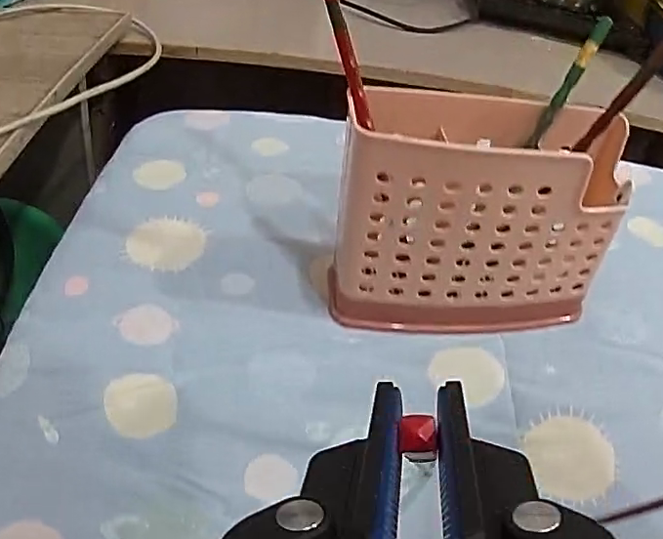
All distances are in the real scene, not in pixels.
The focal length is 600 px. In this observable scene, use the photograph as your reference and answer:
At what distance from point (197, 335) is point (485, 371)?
188 millimetres

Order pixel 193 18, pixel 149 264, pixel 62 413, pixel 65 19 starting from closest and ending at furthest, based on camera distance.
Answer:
pixel 62 413 → pixel 149 264 → pixel 65 19 → pixel 193 18

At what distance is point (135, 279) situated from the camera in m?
0.410

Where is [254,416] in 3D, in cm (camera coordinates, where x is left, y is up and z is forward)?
(4.6, -8.5, 34.0)

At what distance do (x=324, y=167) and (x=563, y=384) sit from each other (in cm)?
28.4

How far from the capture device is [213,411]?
13.37 inches

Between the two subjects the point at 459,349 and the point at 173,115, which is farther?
the point at 173,115

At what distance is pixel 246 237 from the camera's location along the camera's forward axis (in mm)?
455

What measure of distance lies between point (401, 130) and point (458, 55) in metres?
0.382

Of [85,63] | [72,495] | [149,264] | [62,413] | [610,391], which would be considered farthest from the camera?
[85,63]

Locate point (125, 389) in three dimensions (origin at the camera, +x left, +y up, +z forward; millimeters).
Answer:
(125, -72, 343)

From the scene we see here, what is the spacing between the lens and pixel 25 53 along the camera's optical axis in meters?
0.517

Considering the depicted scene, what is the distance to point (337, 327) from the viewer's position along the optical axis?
1.306ft

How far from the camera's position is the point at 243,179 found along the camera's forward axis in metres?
0.512

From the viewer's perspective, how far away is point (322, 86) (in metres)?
0.675

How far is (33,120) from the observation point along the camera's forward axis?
0.424m

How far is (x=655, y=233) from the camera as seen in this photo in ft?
1.675

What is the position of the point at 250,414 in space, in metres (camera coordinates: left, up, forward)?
(0.048, -0.084, 0.341)

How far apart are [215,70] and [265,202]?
26.4cm

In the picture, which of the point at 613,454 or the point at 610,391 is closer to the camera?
the point at 613,454

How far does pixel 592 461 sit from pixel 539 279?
0.126m

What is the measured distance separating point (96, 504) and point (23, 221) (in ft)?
1.655
